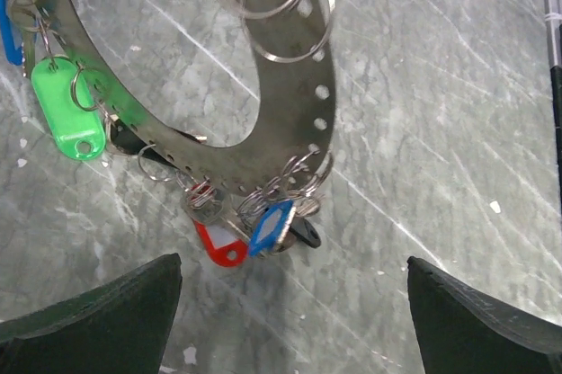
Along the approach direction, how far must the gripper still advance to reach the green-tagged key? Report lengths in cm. 6.9 cm
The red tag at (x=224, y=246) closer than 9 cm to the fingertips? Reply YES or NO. YES
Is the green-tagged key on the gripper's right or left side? Left
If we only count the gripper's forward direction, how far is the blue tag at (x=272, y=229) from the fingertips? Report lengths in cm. 1.1 cm
